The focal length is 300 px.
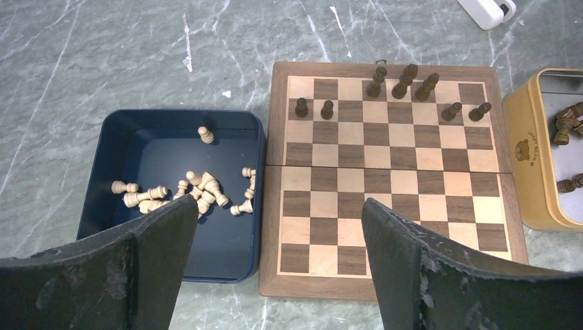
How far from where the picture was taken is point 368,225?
0.447 ft

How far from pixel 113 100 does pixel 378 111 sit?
359 mm

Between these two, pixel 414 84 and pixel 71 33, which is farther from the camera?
pixel 71 33

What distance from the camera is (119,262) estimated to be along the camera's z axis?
82mm

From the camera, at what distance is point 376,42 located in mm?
425

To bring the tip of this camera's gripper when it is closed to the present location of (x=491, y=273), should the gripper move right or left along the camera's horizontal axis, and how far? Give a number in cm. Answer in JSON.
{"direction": "right", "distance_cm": 4.5}

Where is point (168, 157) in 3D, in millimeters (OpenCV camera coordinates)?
(-158, -13, 382)

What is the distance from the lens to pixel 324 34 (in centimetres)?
43.1

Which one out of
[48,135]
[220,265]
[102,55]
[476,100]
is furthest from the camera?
[102,55]

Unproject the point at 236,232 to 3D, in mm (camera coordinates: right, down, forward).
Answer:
(-65, 78, 353)

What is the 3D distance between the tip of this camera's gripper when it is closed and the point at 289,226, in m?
0.188

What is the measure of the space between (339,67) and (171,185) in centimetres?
26.3

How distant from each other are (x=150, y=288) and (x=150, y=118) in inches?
12.14

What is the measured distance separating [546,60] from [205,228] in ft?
1.682

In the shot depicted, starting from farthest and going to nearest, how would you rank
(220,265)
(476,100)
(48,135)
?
(48,135) > (476,100) > (220,265)

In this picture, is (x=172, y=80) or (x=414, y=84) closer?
(x=414, y=84)

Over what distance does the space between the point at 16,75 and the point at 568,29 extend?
799 millimetres

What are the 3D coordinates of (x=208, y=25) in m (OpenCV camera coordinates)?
(-0.123, -0.211, 0.441)

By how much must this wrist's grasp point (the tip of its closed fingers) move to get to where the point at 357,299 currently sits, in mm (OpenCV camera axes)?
(76, 121, 160)

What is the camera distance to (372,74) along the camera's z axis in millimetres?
382

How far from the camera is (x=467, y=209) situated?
1.085ft

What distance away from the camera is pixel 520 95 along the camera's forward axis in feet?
1.182

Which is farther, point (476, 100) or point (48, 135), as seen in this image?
point (48, 135)

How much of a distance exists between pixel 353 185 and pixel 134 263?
0.279 m

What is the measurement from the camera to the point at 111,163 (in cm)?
35.5

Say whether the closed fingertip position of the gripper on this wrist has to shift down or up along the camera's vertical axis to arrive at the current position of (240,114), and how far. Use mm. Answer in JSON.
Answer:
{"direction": "up", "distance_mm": 78}

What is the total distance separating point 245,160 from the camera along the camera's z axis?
0.377m
